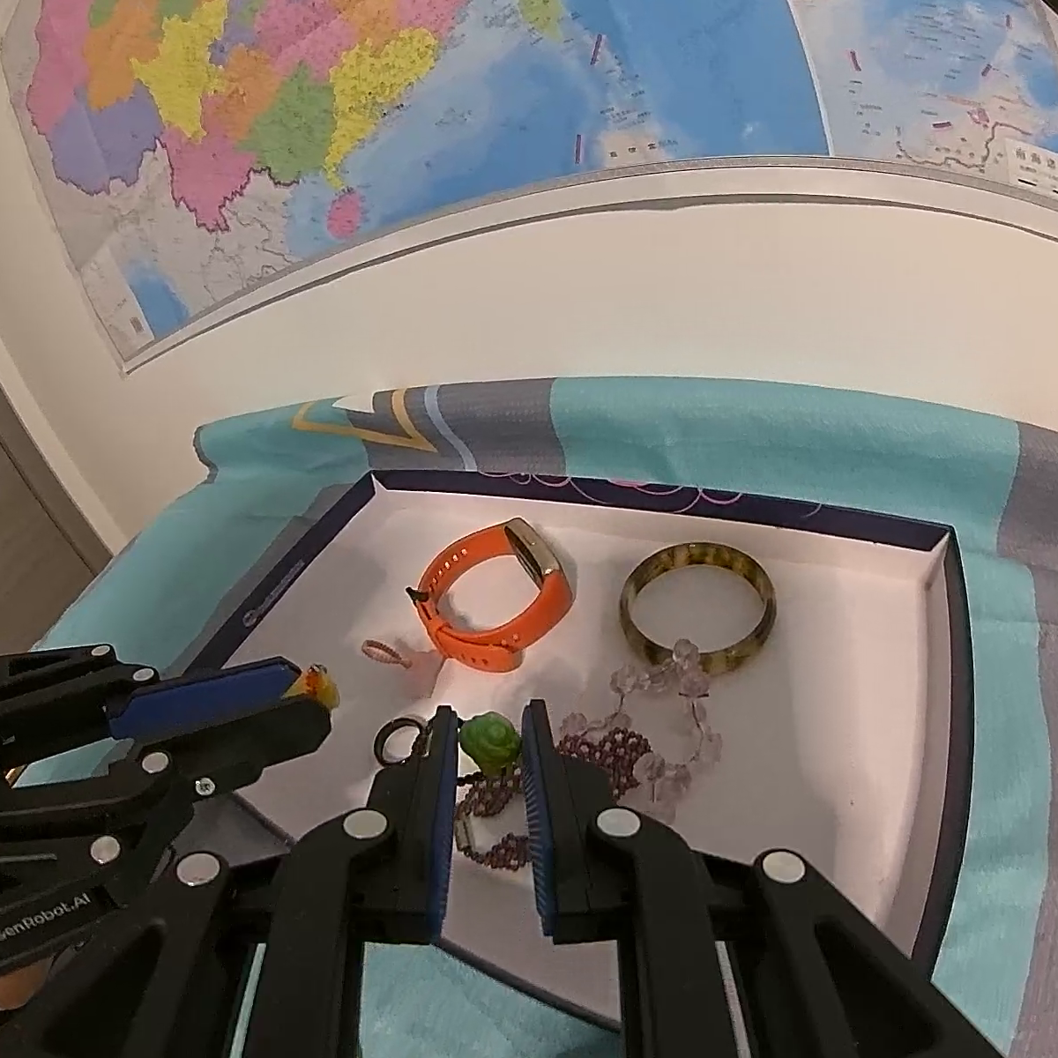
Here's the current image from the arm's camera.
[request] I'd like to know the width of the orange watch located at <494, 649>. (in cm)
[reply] roughly 6.1cm
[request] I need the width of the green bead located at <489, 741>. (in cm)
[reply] roughly 1.5cm
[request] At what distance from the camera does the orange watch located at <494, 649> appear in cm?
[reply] roughly 19.9cm
